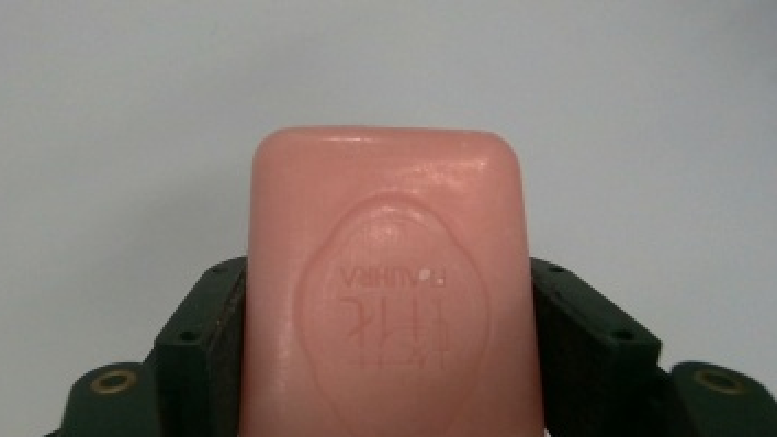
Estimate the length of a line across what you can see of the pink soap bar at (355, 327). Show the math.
Actual size ≈ 4.9 cm
Endpoints: (246, 327), (532, 327)
Size in pixels = 532 − 246 = 286 px
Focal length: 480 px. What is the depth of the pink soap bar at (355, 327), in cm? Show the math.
Distance = focal length × actual size ÷ size in pixels = 480 × 4.9 ÷ 286 = 8.2 cm
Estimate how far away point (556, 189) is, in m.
0.197
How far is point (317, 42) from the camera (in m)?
0.213
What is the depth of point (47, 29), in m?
0.206
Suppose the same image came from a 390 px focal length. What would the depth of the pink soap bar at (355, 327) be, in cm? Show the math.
Distance = focal length × actual size ÷ size in pixels = 390 × 4.9 ÷ 286 = 6.7 cm
